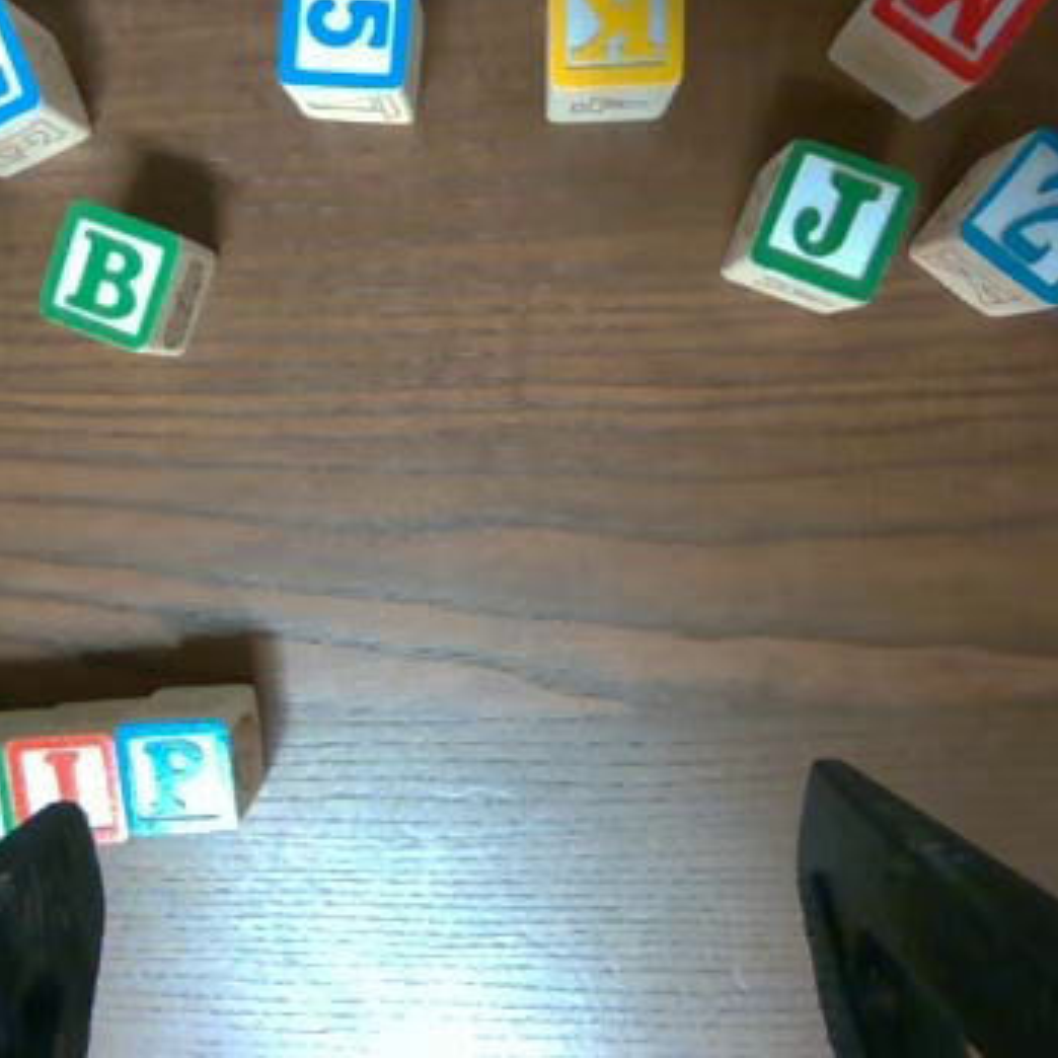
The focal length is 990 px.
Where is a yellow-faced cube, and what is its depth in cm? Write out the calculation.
Position in the image: (615, 44)
Edges: (548, 42), (682, 42)
Apparent span = 682 − 548 = 134 px
Actual span ≈ 3.0 cm
Depth = focal length × actual span / apparent span = 990 × 3.0 / 134 = 22.2 cm
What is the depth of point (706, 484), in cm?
26.2
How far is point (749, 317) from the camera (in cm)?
25.7
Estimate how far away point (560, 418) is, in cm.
26.4
